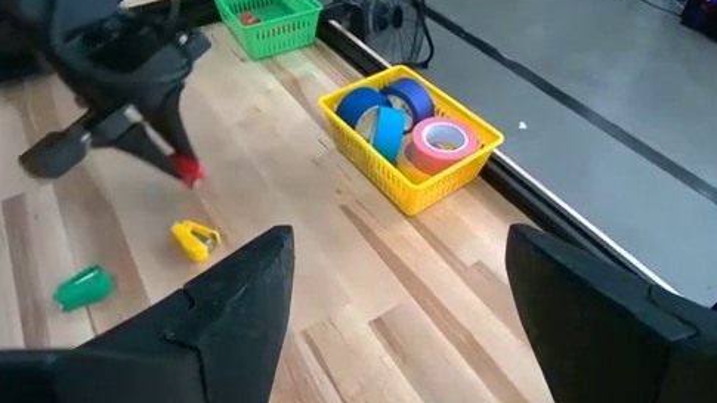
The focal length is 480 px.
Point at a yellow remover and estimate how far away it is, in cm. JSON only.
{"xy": [194, 238], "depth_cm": 40.5}
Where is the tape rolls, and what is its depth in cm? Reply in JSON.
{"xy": [405, 123], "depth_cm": 46.9}
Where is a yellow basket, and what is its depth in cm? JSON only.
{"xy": [398, 183], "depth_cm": 42.0}
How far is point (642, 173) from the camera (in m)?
1.721
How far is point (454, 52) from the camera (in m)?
2.284
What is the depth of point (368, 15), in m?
1.736
